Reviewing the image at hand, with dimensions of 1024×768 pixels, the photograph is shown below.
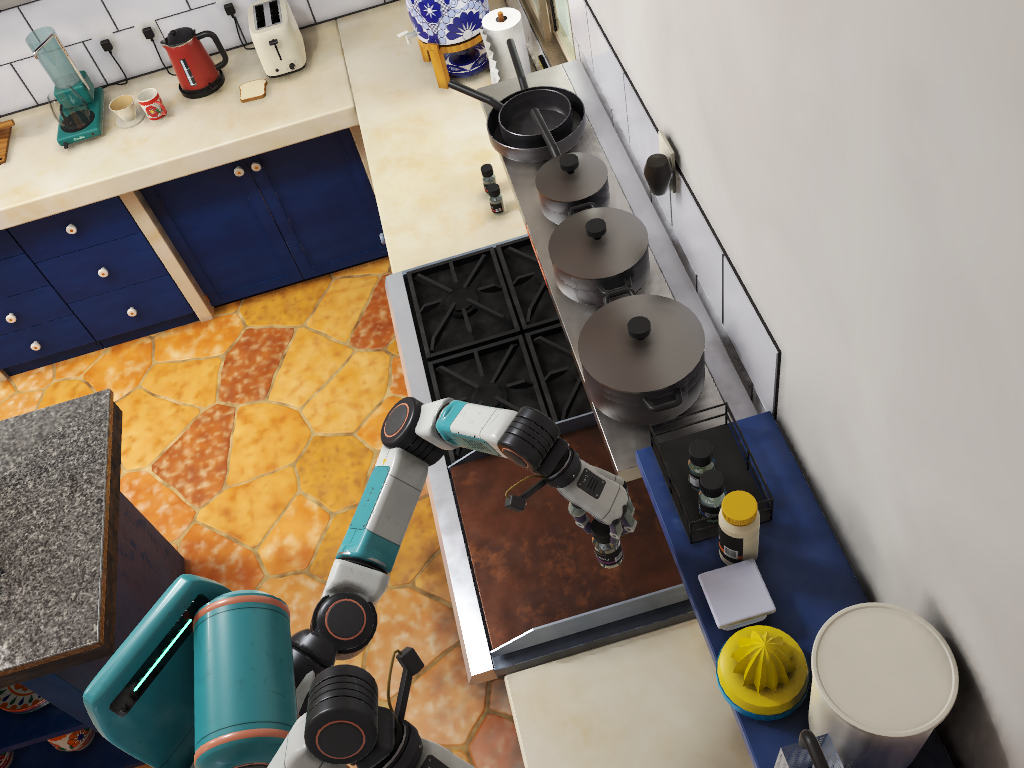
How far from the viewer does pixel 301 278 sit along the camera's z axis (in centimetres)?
426.9

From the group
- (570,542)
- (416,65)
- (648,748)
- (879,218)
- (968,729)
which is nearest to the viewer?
(879,218)

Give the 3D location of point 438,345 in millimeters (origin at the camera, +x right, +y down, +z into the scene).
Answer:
(-208, -109, 2725)

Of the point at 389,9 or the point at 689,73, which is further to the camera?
the point at 389,9

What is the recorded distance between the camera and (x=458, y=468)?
2.41 metres

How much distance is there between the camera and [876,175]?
3.333ft

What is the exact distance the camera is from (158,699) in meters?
1.33

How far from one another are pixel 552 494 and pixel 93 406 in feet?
4.64

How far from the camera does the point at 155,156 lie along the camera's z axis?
3538 mm

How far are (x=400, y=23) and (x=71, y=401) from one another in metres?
1.96

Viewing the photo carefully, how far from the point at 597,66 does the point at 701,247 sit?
71.8 cm

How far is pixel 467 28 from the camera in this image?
3.31m

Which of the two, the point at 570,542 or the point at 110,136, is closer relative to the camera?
the point at 570,542

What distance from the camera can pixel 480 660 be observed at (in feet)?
6.96

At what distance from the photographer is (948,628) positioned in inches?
46.73

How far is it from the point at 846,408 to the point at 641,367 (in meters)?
0.45

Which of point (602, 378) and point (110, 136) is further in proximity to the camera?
point (110, 136)

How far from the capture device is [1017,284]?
81.3 centimetres

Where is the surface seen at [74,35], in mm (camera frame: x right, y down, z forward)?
(-1686, -1343, 3708)

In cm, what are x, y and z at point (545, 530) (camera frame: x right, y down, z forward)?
(7.9, 34.4, 226.1)

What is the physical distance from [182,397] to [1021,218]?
12.156ft

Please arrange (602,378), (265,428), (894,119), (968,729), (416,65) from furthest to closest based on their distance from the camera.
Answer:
1. (265,428)
2. (416,65)
3. (602,378)
4. (968,729)
5. (894,119)

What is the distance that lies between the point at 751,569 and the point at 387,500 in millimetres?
587
